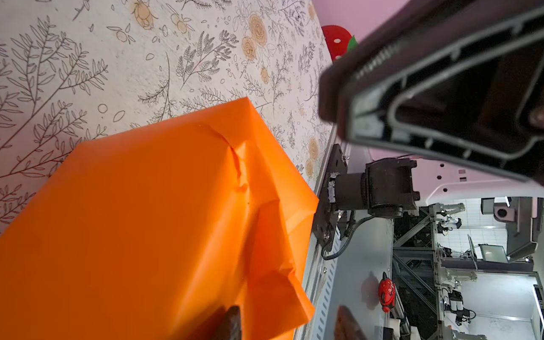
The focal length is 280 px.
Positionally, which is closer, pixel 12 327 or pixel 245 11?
pixel 12 327

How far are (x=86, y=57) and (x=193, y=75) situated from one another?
0.301 ft

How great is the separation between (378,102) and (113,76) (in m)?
0.20

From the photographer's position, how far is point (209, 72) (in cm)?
28.9

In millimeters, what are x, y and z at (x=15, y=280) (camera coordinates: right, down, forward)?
(-103, 41, 122)

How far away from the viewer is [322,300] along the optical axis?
0.46m

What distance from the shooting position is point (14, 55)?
0.533 ft

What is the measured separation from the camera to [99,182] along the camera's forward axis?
0.432ft

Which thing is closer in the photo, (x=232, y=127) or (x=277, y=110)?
(x=232, y=127)

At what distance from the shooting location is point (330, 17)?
0.62m

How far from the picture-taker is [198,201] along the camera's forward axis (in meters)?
0.10

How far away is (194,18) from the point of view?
0.28 m

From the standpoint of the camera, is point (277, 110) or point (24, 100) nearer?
point (24, 100)

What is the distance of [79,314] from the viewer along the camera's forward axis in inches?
3.82

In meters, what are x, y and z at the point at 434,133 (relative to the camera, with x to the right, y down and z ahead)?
(0.050, -0.010, 0.083)

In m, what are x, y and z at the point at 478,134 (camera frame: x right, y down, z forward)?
(0.072, -0.012, 0.093)

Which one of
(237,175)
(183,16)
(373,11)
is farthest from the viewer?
(373,11)

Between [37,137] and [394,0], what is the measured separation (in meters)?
0.63

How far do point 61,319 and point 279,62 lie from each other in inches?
14.94

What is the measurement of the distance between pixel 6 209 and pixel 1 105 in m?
0.05

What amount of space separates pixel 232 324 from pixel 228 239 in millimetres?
24

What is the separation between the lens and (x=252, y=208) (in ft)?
0.36

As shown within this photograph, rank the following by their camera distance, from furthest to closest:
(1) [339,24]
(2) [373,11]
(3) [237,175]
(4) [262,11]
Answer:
1. (1) [339,24]
2. (2) [373,11]
3. (4) [262,11]
4. (3) [237,175]
